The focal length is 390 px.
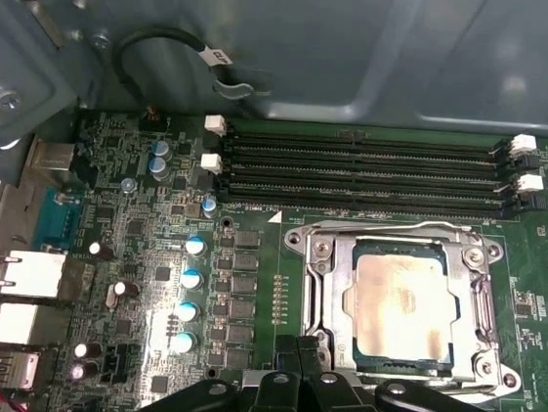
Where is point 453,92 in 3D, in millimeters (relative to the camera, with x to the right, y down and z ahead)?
(82, -51, 175)

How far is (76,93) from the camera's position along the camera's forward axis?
0.490 ft

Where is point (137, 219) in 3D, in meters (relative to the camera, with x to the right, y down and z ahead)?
(-0.065, 0.007, 0.183)

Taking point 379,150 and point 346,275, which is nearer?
point 346,275

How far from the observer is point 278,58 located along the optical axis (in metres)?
0.164

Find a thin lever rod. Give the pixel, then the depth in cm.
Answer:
[485,309], 16.8 cm

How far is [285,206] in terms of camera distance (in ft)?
0.613

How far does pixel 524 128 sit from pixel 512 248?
6.3 centimetres

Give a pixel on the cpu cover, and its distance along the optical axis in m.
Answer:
(336, 293), 0.169 m

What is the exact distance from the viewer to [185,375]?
0.163 m

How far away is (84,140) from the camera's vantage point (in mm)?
192

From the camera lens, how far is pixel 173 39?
15.0 cm

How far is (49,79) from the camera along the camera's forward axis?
13.4 cm

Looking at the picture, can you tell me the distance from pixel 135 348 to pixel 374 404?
104 mm

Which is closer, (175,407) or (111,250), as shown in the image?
(175,407)

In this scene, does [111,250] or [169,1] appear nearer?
[169,1]

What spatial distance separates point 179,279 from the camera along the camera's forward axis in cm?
17.5

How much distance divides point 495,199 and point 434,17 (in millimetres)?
96

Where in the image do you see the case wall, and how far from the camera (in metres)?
(352, 32), 0.147 metres

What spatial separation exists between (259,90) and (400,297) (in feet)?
0.376
